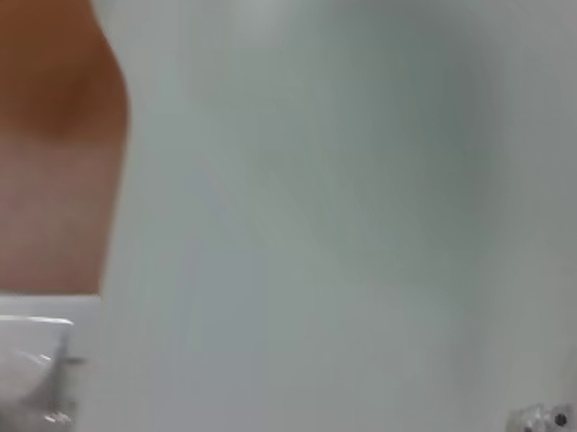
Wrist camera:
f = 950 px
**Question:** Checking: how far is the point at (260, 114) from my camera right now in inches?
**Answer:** 12.0 inches

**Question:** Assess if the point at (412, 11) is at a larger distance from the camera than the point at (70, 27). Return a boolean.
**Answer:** false

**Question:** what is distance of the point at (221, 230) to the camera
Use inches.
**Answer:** 11.6 inches

